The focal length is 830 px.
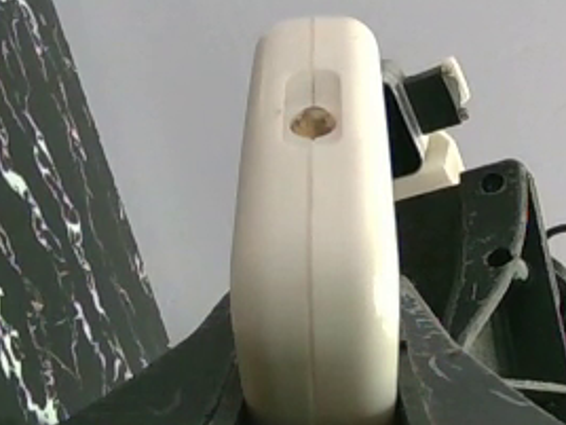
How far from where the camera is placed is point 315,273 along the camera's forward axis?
0.261 feet

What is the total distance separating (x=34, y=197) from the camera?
56.2 cm

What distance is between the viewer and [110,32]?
30.00 inches

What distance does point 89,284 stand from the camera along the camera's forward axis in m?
0.61

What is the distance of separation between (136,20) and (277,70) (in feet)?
2.27

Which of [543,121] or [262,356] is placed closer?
[262,356]

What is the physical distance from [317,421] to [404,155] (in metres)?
0.24

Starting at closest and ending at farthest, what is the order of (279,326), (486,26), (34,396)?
(279,326), (34,396), (486,26)

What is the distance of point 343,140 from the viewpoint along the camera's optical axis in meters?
0.09

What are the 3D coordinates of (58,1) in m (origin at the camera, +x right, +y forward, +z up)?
(-0.200, 0.740, 0.189)

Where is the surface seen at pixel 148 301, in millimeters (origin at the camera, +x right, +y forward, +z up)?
(-115, 721, -76)

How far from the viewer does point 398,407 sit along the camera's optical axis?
0.09 meters

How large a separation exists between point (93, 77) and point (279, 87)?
696 millimetres

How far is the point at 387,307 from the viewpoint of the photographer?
0.08 m

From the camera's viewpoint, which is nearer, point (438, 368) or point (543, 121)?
point (438, 368)

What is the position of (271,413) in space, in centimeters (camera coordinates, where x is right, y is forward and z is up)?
(-0.1, 8.5, -2.0)

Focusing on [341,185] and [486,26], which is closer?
[341,185]

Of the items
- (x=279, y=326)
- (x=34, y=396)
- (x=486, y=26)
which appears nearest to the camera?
(x=279, y=326)

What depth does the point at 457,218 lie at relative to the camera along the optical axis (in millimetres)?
278

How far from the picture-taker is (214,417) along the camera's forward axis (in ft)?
0.28

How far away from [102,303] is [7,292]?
0.448 ft

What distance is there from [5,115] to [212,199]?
0.26 metres
